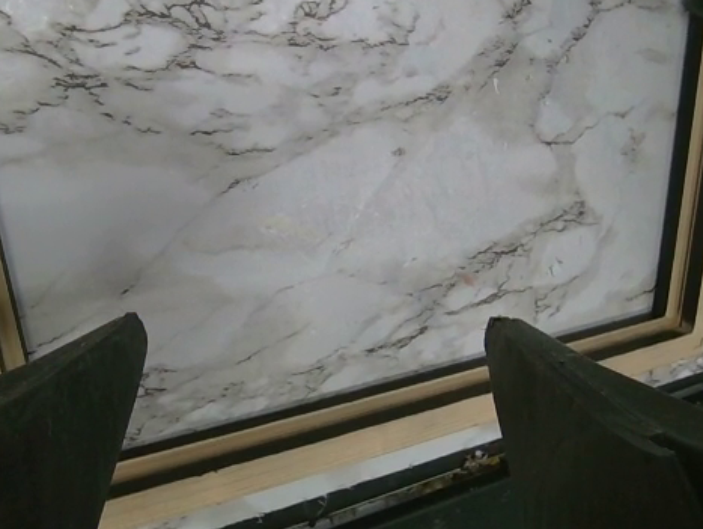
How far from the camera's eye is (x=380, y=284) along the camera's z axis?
0.247 meters

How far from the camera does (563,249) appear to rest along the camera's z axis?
11.13 inches

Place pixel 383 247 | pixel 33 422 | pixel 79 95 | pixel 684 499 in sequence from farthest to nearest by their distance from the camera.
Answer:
pixel 383 247 → pixel 79 95 → pixel 33 422 → pixel 684 499

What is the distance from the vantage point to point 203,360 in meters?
0.225

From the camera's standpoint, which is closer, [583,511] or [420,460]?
[583,511]

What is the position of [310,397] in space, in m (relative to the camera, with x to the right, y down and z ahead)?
(-0.017, 0.056, 0.249)

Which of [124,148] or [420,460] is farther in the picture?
[420,460]

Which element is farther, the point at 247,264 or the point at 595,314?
the point at 595,314

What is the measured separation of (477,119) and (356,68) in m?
0.059

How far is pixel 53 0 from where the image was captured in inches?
6.78

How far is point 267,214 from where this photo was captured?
0.716 feet

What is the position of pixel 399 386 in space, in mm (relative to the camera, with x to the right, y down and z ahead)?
(22, 55, 266)

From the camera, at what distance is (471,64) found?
0.771ft

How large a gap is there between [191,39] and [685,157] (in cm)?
24.5

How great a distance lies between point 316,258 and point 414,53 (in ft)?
0.285

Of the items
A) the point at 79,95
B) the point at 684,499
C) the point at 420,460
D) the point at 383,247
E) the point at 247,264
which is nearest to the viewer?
the point at 684,499

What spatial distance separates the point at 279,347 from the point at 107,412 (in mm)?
114

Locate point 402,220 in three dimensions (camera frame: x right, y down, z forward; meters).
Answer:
(0.021, -0.018, 0.242)

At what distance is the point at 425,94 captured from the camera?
0.756 feet

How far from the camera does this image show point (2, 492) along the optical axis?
84 mm

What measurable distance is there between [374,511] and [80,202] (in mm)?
199

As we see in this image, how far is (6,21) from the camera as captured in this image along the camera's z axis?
0.555 ft

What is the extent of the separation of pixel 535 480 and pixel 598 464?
29 millimetres
